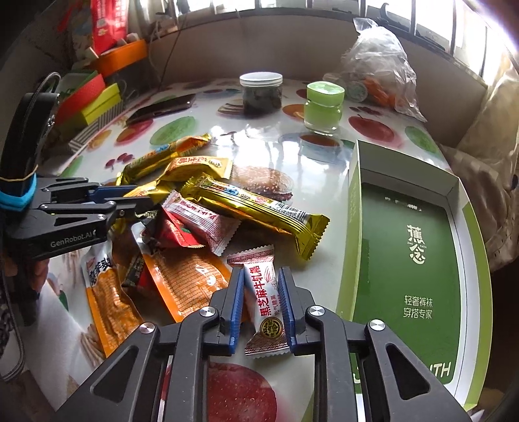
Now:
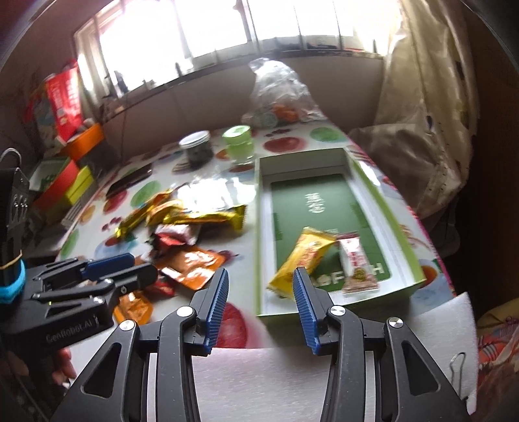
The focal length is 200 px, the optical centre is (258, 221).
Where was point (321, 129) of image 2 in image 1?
[416, 130]
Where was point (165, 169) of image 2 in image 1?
[210, 106]
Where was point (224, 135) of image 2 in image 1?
[310, 86]
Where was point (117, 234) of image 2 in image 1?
[118, 182]
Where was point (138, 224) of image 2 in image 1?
[150, 174]
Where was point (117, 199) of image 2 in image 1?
[137, 129]
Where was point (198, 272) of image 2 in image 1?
hidden
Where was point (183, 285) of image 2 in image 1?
hidden
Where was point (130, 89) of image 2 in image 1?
[192, 10]
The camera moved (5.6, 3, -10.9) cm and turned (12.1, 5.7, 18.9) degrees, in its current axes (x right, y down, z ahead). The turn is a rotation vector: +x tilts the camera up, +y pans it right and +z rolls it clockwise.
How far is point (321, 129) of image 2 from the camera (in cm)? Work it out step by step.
In image 1: (416, 130)
Lens distortion: too large to triangulate
Estimated depth ≈ 43.8 cm
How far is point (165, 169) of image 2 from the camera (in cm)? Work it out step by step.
In image 1: (210, 106)
Lens distortion: too large to triangulate
Estimated depth ≈ 45.8 cm
